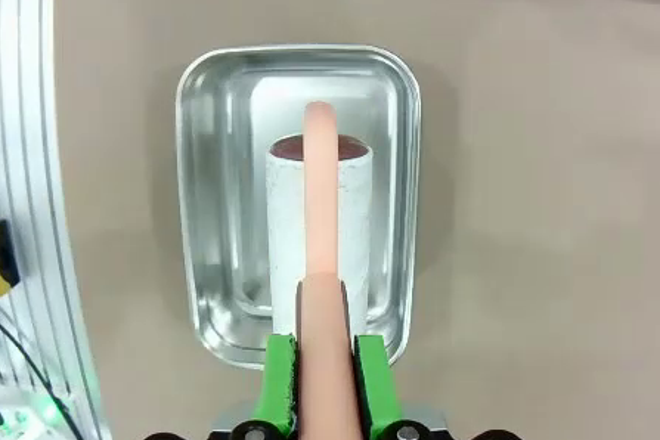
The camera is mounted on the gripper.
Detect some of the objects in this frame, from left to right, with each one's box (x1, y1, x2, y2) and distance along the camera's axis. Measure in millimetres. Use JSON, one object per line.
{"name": "silver metal tray", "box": [177, 46, 421, 368], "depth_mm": 318}
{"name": "white cylinder", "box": [266, 136, 372, 337], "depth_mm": 197}

